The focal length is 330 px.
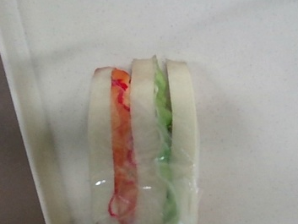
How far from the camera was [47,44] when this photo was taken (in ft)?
0.616

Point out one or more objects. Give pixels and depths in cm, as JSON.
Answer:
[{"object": "wrapped sandwich", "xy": [143, 194], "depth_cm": 12.3}]

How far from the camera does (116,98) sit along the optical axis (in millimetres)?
159

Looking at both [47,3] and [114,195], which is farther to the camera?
[47,3]

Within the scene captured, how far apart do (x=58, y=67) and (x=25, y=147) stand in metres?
0.053

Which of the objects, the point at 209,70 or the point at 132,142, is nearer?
the point at 132,142

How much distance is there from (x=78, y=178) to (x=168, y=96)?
0.075 m

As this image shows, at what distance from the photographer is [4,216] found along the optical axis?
0.679 feet

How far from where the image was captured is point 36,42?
0.188 meters

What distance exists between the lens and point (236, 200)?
7.42 inches

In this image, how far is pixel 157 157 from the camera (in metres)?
0.135

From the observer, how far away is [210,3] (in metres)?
0.177

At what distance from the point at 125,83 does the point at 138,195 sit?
6.2 cm

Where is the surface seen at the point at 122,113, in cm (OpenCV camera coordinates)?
(-1.2, 0.1, 15.3)

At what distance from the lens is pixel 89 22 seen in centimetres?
18.4

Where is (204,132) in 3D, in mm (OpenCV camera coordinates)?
(32, 12, 185)

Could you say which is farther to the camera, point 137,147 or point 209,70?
point 209,70

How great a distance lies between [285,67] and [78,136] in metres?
0.122
